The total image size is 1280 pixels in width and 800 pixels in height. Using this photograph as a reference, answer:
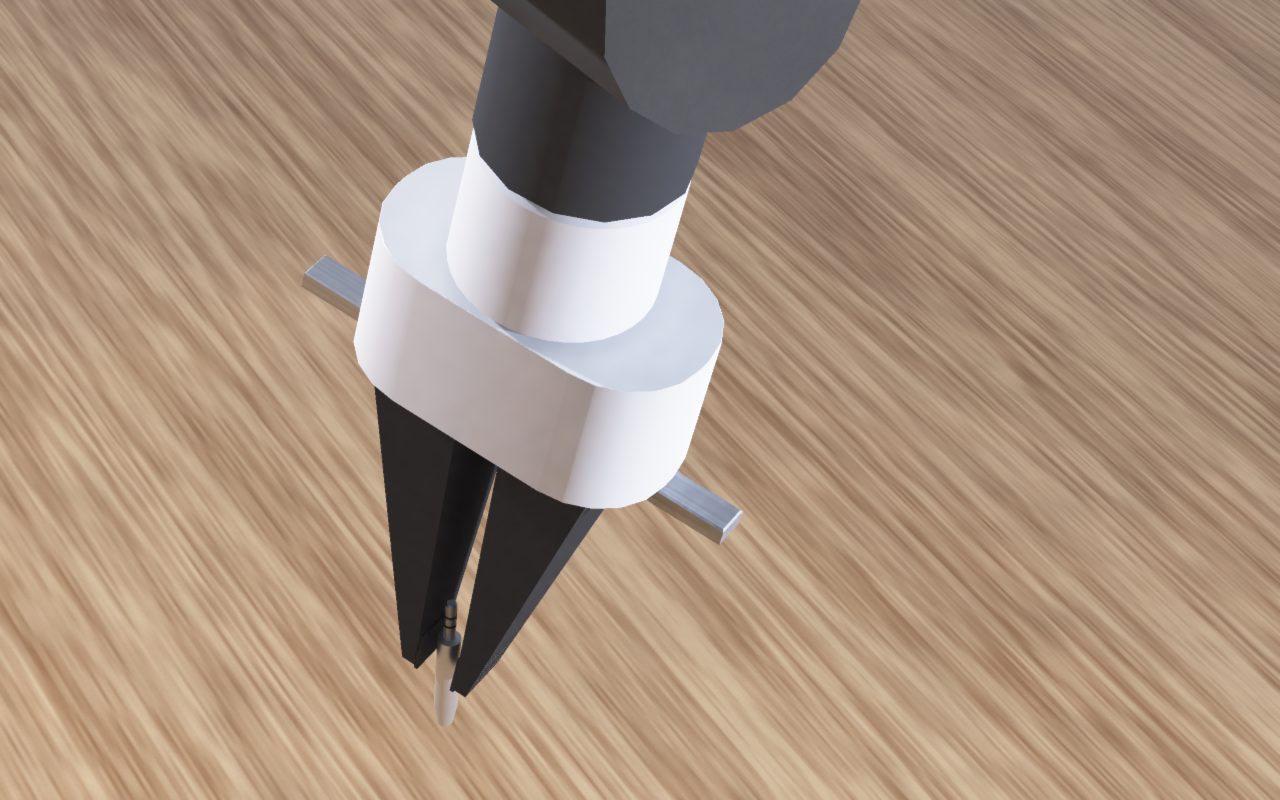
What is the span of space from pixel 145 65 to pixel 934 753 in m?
0.65

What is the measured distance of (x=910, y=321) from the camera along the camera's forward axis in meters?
1.78

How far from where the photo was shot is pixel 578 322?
2.885 ft

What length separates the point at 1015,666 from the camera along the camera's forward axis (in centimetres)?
149.4

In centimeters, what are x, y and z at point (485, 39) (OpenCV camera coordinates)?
(-8.5, -19.9, 199.8)

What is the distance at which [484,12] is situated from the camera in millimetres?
2036

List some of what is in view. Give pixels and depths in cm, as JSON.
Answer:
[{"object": "plug", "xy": [447, 666], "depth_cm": 101.4}]

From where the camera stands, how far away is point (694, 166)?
86.4 centimetres

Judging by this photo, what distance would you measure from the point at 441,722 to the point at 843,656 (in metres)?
0.46

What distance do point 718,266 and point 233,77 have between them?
279 mm

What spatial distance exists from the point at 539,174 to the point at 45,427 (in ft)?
2.23

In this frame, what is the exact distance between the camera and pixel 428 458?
94.5 centimetres

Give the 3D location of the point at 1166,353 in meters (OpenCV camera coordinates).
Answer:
(0.266, -0.023, 1.822)

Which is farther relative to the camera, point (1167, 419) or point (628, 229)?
point (1167, 419)

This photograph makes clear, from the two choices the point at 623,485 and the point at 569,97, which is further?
the point at 623,485

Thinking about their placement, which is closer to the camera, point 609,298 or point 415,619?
point 609,298

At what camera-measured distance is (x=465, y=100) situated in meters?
1.91

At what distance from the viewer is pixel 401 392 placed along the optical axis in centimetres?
92.0
